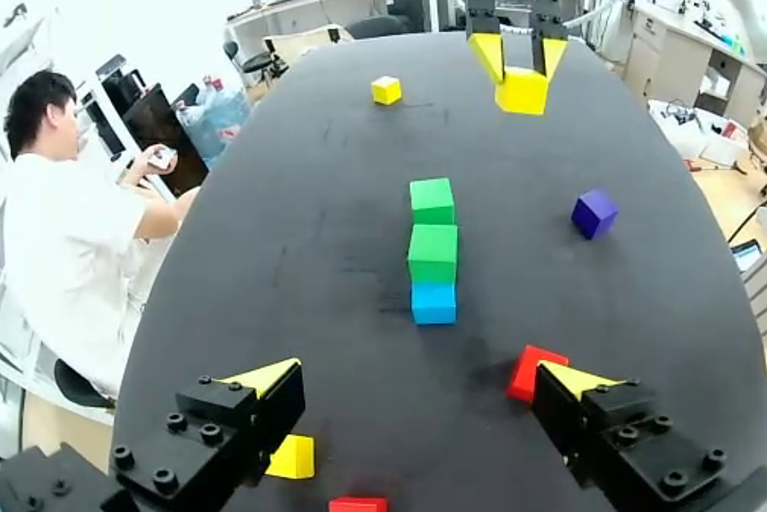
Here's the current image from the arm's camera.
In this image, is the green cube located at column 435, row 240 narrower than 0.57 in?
No.

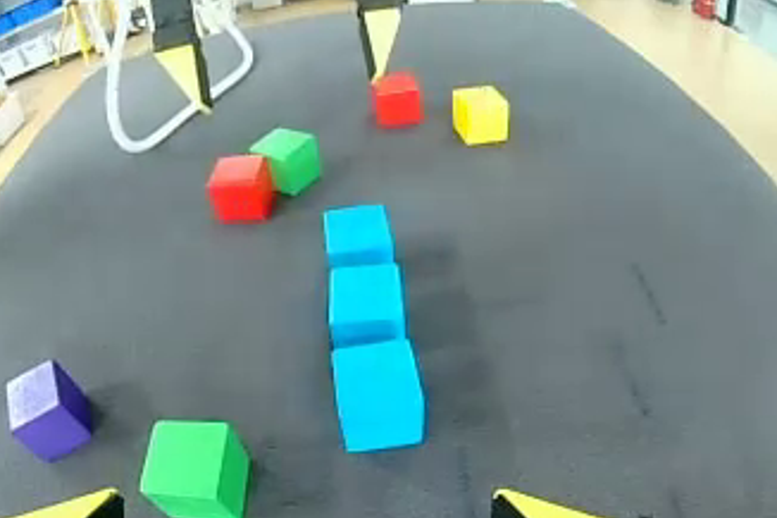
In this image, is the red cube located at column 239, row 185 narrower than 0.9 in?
No.

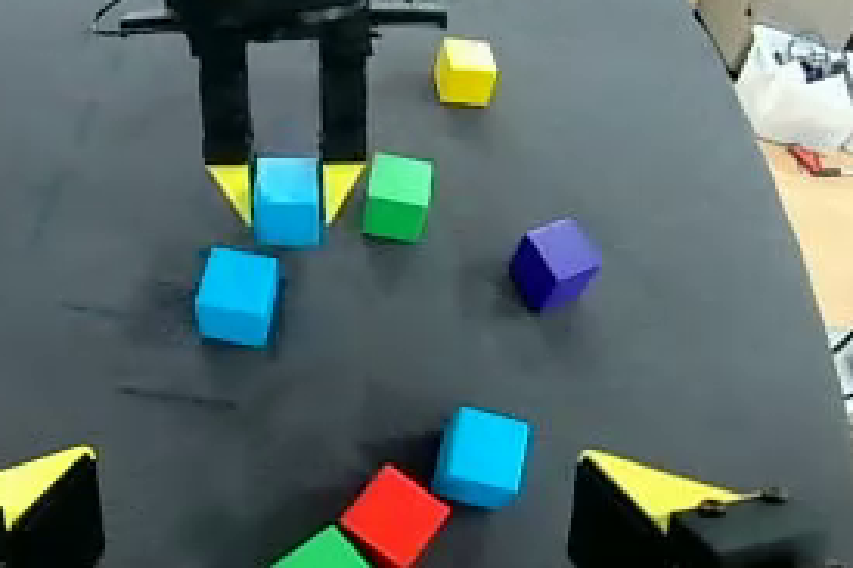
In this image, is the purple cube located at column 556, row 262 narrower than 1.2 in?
No.

